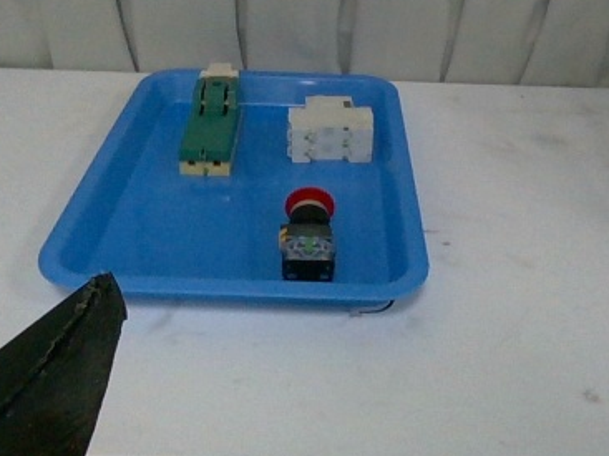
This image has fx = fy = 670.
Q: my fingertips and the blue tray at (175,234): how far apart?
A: 42.8 centimetres
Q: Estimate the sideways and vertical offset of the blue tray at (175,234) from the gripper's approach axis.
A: 12.0 centimetres left, 24.6 centimetres down
